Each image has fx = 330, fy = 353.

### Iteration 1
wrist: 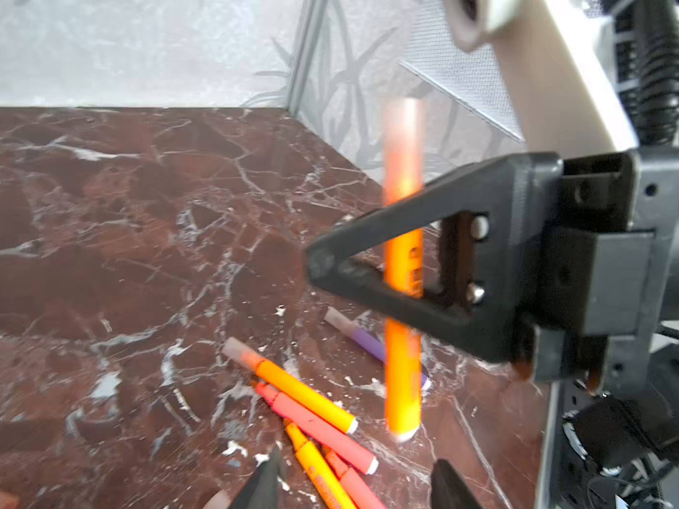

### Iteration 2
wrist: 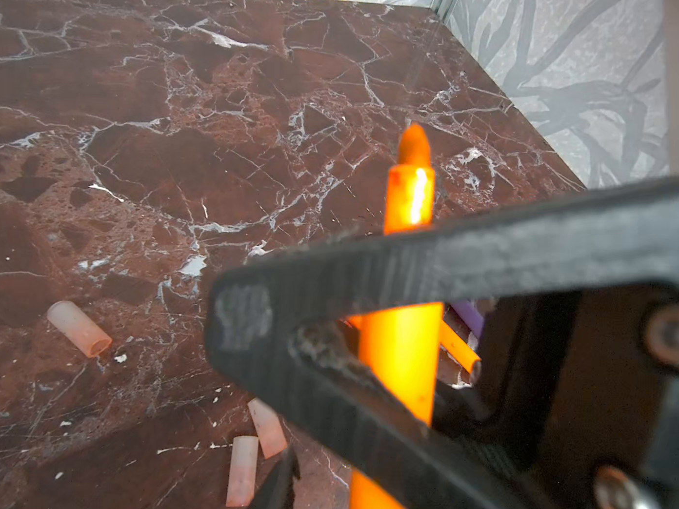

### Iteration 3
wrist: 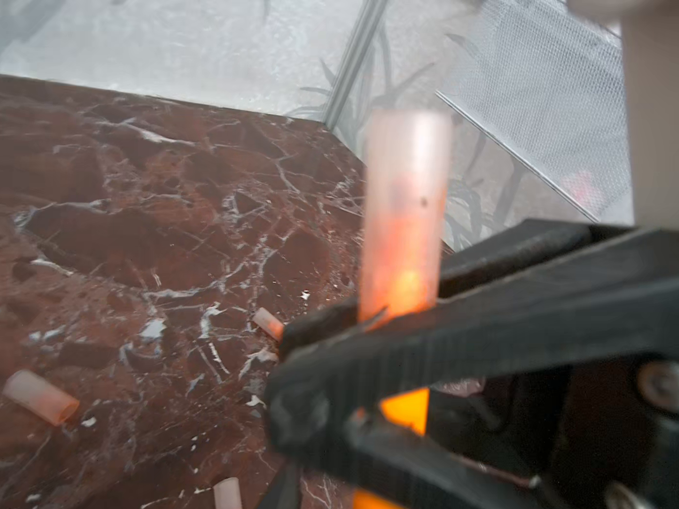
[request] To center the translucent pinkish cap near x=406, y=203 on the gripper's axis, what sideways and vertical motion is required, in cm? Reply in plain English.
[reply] 1.0cm right and 7.4cm up should do it.
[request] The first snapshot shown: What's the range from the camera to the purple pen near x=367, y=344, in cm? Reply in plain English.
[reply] I'd say 35.9cm.
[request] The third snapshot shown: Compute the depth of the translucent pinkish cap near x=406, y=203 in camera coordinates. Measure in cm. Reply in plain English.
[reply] 5.8cm from the camera.
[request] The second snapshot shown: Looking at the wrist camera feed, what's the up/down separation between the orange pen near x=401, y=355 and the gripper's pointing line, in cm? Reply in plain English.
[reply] Go 5.0cm up.
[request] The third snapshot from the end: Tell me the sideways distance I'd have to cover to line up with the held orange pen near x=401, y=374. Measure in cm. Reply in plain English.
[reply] Around 1.8cm right.
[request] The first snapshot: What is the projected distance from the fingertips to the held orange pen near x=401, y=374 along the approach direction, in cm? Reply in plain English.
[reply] Around 3.5cm to go.
